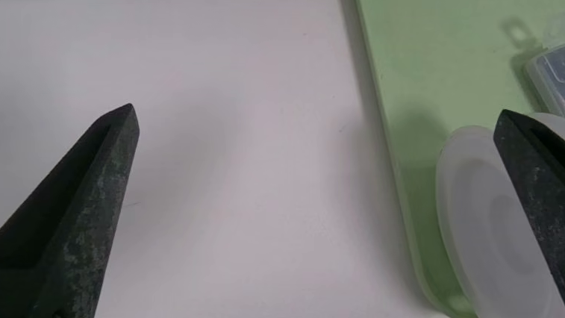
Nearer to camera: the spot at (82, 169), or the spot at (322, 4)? The spot at (82, 169) is closest.
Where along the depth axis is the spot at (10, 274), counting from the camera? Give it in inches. Estimated at 2.8 in.
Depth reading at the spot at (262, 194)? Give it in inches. Roughly 10.6 in from the viewpoint.
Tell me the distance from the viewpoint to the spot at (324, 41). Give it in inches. Around 11.3 in.
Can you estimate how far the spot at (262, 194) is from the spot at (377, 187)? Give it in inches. They're about 2.6 in apart.
